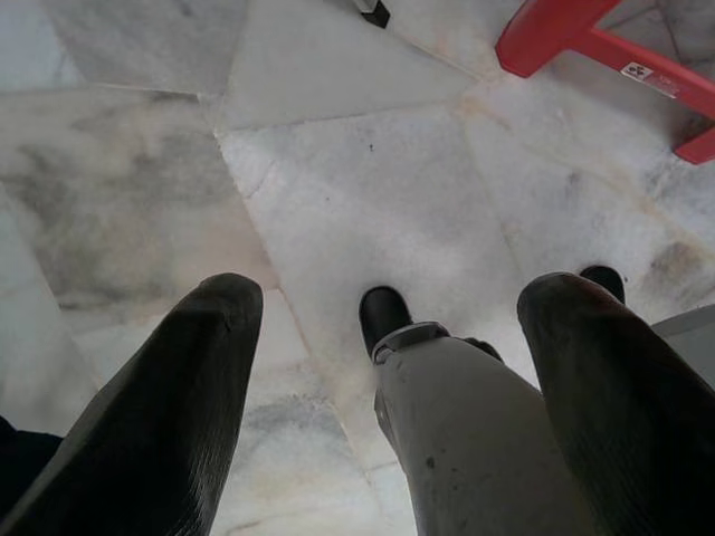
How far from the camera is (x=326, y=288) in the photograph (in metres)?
0.639

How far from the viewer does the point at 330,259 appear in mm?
637

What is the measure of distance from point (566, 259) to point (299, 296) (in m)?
0.377

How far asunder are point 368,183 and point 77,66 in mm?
435

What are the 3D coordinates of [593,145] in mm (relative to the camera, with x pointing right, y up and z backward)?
(319, 169, -624)

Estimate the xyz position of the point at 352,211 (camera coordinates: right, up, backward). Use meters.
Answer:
(-0.014, 0.079, -0.632)

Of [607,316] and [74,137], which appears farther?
[74,137]

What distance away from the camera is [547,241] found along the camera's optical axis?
0.633 m

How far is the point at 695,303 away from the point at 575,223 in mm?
205

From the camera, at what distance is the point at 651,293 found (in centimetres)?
63.8

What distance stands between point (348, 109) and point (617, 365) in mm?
604

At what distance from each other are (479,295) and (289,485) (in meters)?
0.385

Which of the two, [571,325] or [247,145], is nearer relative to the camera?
[571,325]

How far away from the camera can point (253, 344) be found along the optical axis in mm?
98

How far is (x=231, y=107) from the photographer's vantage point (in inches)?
24.61

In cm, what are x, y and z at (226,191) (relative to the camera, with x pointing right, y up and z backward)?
(-19.0, 10.7, -63.2)

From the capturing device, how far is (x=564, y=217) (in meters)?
0.631

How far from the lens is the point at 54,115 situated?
631 millimetres

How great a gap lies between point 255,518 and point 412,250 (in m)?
0.450

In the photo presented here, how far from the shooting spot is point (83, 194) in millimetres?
636
